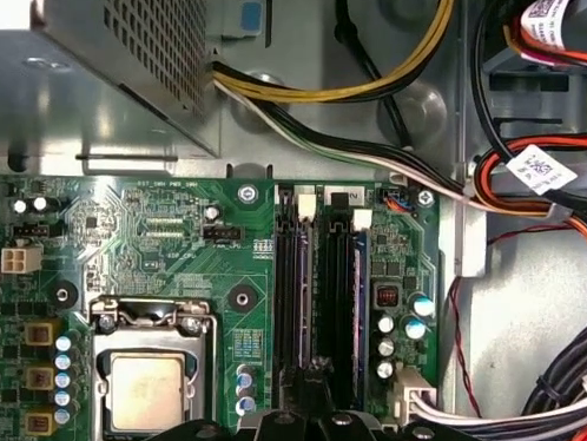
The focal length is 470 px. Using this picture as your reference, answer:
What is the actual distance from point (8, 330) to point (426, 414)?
0.554 ft

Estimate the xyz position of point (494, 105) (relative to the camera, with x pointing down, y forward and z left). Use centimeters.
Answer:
(-4.8, 19.8, -8.4)

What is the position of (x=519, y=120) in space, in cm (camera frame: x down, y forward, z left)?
(-4.2, 19.7, -9.4)

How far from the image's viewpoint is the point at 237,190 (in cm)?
19.1

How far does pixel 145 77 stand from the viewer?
0.090 m

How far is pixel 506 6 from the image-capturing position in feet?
0.491

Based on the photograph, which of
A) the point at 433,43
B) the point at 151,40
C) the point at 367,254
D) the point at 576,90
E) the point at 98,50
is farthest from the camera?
the point at 576,90

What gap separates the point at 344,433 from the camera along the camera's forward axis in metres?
0.104

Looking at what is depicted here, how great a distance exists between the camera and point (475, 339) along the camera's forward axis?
209 mm

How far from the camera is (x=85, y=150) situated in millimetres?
179

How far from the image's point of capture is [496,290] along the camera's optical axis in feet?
0.687

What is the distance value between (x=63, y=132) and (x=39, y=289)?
0.289ft

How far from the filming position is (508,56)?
0.550ft

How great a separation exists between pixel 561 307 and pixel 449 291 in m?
0.053

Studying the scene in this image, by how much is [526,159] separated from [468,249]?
0.083 meters

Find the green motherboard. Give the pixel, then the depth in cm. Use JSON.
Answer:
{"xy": [152, 241], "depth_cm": 19.0}

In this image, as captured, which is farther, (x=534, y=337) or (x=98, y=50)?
(x=534, y=337)

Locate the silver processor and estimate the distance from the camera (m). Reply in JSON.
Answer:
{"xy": [147, 389], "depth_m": 0.186}

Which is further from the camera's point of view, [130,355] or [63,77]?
[130,355]
